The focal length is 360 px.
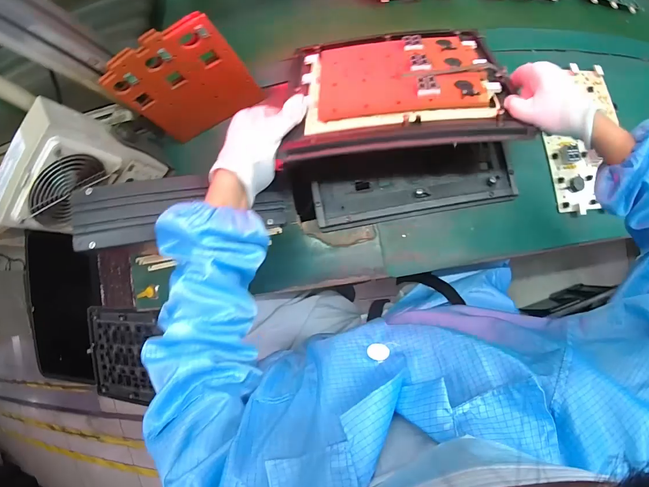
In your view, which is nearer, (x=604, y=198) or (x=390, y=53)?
(x=604, y=198)

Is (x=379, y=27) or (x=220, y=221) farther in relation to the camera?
(x=379, y=27)

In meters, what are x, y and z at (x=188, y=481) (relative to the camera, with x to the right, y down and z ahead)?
(-0.098, 0.171, 0.201)

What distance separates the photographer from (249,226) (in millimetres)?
346

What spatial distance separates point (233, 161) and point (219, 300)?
0.450ft

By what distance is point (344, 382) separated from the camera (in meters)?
0.274

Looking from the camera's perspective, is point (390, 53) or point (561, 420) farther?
point (390, 53)

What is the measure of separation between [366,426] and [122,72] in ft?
1.473

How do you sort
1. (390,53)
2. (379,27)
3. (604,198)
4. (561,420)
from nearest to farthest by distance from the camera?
(561,420)
(604,198)
(390,53)
(379,27)

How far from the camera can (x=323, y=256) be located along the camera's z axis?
1.573ft

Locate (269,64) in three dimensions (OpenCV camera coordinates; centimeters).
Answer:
(-8.2, -28.2, 50.3)

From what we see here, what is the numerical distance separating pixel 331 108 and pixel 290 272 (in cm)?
22.7

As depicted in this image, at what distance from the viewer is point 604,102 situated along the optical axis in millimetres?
394

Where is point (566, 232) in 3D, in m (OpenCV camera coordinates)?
(0.331, -0.021, 0.405)

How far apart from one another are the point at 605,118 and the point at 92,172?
0.576 metres

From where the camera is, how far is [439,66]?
373mm

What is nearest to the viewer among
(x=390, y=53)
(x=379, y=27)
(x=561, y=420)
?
(x=561, y=420)

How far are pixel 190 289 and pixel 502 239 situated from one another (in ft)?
1.245

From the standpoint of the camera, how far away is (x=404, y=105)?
0.345 metres

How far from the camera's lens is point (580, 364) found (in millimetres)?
201

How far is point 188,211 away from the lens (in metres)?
0.323

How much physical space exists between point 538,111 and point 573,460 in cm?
30.0

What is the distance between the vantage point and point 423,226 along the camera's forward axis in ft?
1.464
